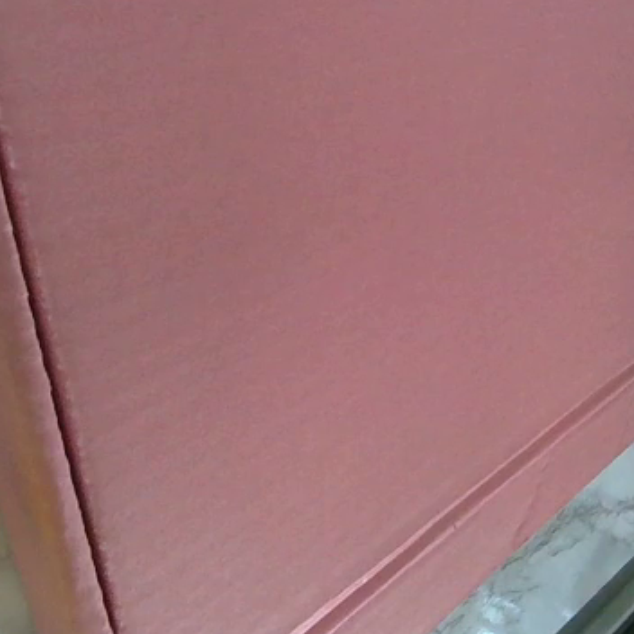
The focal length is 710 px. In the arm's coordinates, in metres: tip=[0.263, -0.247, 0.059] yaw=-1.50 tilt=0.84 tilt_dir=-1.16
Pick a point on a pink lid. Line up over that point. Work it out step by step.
Pink lid: pixel (321, 247)
Spot straight below the gripper: (252, 449)
Error right in the image ≈ 0.014 m
Error up in the image ≈ 0.029 m
Image right, in the arm's axes = (cos(yaw), sin(yaw)) = (cos(-1.50), sin(-1.50)) = (0.071, -0.997)
Image up, in the arm's axes = (-sin(yaw), cos(yaw)) = (0.997, 0.071)
Move = error right * image right + error up * image up = 0.014 * (0.071, -0.997) + 0.029 * (0.997, 0.071) = (0.030, -0.012) m
New position = tip + move = (0.263, -0.247) + (0.030, -0.012) = (0.293, -0.259) m
Distance to move = sqrt(0.030^2 + (-0.012)^2) = 0.032 m
Already lined up (within 0.02 m)? 0.032 >= 0.02, so no
